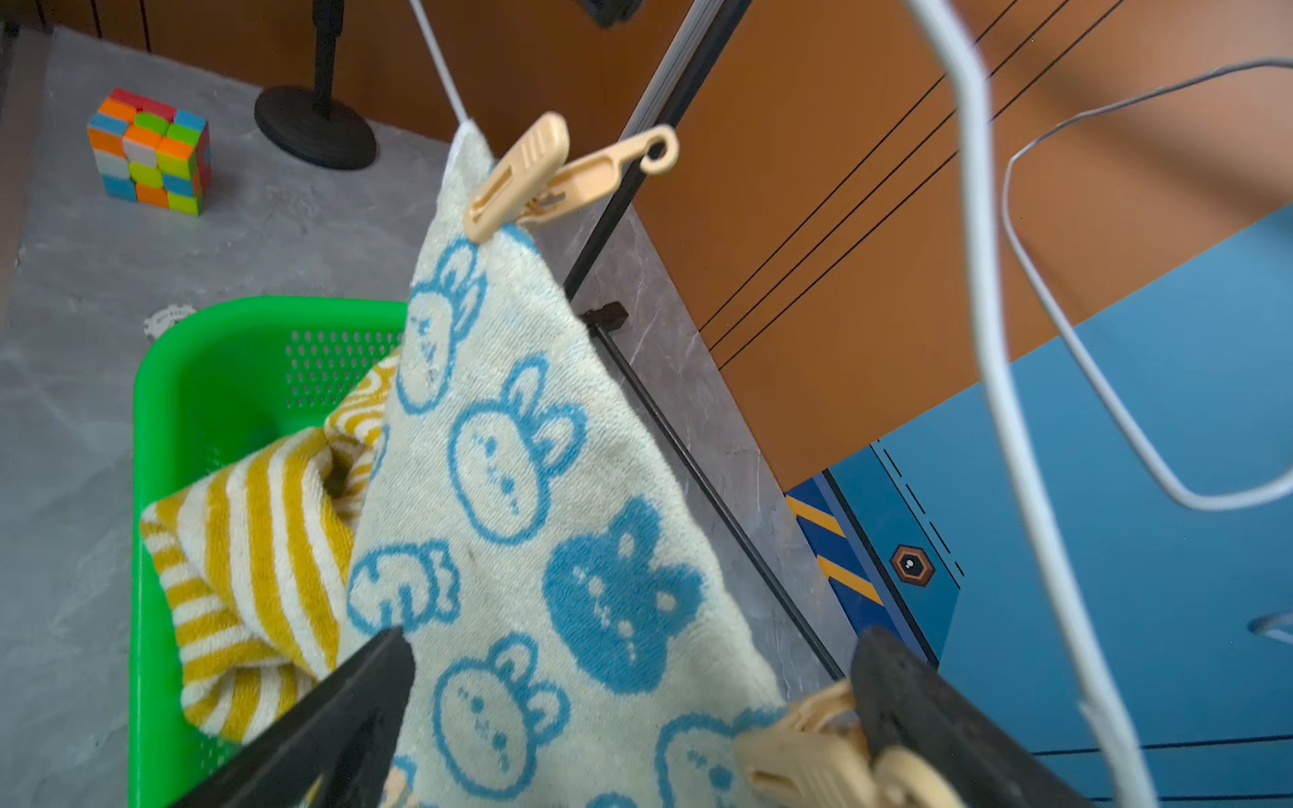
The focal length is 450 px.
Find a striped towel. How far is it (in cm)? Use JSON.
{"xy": [249, 540], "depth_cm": 20.1}
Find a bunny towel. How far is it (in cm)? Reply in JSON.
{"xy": [536, 559], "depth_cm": 16.1}
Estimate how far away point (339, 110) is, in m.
0.54
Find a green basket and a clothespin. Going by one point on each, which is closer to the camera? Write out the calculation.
Green basket: at (244, 377), depth ≈ 29.8 cm
Clothespin: at (532, 192), depth ≈ 14.4 cm
Comparison: 14.4 < 29.8
Answer: clothespin
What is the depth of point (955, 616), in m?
0.51
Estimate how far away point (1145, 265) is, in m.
0.39
